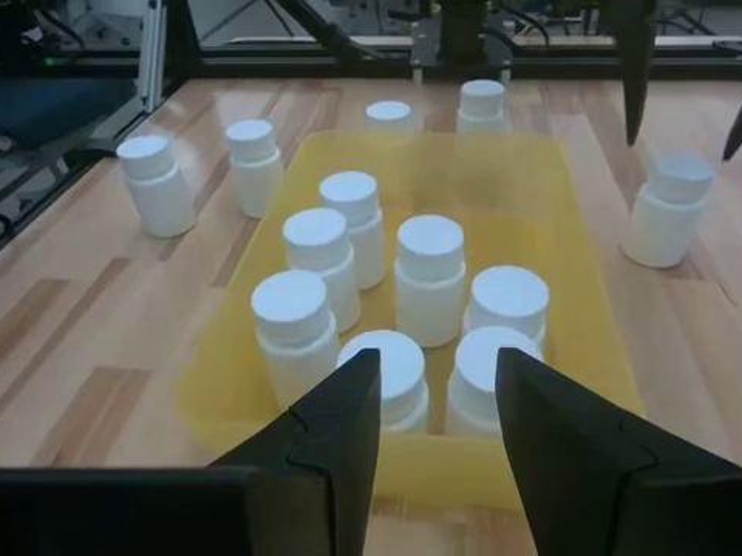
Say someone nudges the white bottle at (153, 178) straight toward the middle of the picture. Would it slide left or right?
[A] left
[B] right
B
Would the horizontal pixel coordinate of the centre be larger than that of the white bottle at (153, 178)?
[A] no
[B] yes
B
